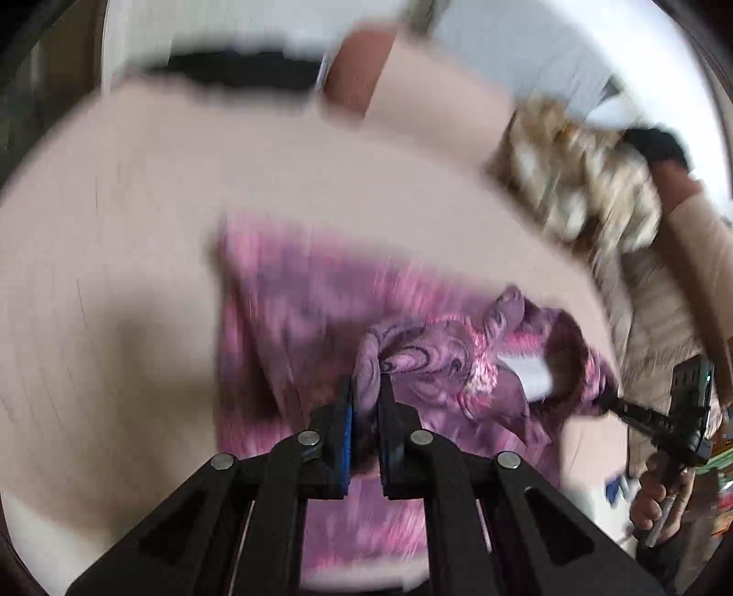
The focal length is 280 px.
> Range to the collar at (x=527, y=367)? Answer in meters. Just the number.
0.153
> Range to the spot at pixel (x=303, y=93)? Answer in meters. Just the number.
0.409
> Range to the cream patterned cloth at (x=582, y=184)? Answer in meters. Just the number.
0.454
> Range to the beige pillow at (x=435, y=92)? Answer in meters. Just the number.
0.448
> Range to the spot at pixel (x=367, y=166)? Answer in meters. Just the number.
0.380
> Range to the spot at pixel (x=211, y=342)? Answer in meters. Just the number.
0.194
